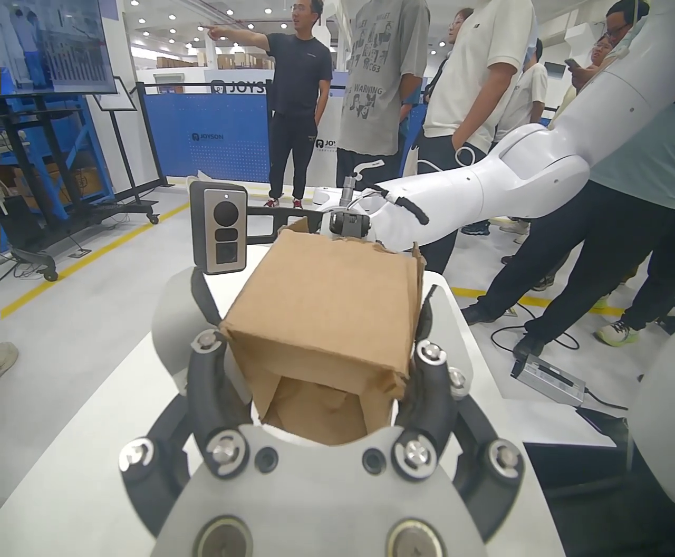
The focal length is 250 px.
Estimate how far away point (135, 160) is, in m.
2.732
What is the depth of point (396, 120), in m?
1.240
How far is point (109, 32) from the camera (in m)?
2.104
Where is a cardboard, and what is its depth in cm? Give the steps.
Pixel: (319, 327)
Edge pixels: (230, 309), (409, 357)
Span in the image = √((409 - 230)² + (357 - 309)²) = 185 px
Actual span ≈ 6.8 cm
Distance = focal length × actual span / span in the image = 250 × 6.8 / 185 = 9.2 cm
